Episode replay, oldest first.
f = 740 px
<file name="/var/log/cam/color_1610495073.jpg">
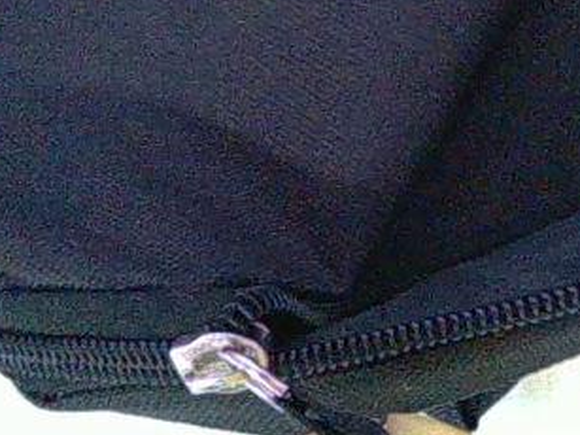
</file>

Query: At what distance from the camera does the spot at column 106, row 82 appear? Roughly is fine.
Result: 0.17 m.
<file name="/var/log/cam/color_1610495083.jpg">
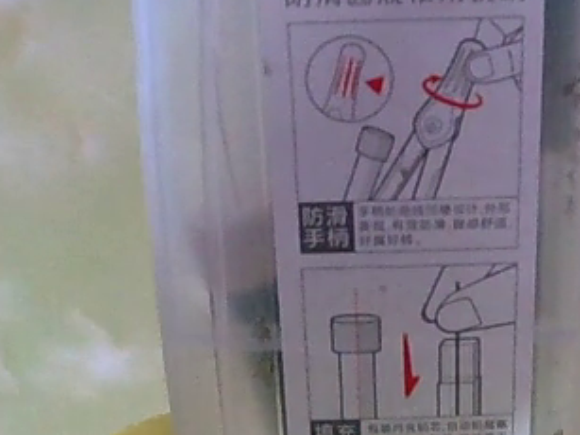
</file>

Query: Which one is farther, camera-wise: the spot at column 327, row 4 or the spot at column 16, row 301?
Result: The spot at column 16, row 301.
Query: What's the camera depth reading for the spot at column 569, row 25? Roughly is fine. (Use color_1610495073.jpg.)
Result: 0.15 m.
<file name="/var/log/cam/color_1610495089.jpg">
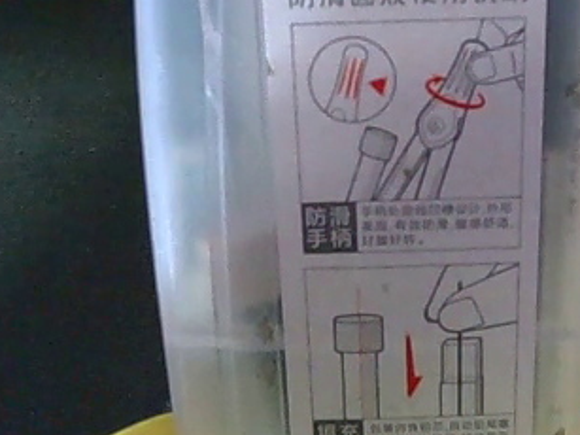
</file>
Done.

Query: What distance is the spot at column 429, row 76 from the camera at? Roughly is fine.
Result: 0.06 m.
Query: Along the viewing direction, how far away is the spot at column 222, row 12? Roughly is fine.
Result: 0.07 m.
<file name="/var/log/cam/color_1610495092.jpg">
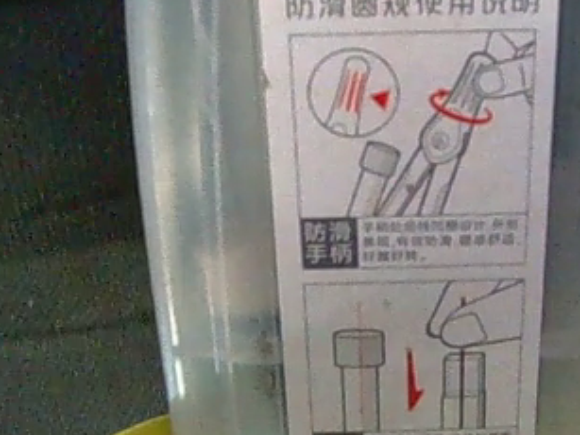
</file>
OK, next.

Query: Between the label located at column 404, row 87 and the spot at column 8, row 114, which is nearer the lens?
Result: The label located at column 404, row 87.
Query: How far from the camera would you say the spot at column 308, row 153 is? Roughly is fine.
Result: 0.07 m.
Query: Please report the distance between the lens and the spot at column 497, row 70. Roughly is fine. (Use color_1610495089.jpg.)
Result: 0.06 m.
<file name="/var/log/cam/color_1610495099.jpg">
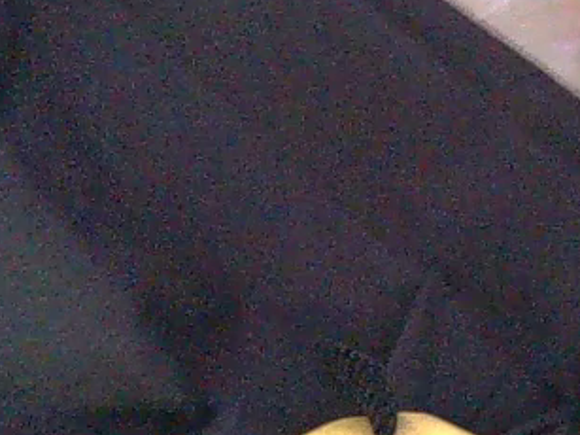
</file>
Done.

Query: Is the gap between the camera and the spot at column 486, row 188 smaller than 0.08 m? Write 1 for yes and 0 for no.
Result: 0
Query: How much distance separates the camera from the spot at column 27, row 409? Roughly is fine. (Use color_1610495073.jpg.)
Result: 0.27 m.
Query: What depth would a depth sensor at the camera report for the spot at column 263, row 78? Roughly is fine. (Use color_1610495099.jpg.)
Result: 0.22 m.
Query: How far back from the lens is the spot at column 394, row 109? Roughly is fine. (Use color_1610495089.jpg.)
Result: 0.07 m.
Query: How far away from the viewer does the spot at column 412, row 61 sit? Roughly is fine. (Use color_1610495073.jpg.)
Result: 0.15 m.
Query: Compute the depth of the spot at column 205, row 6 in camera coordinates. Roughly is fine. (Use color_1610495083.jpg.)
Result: 0.07 m.
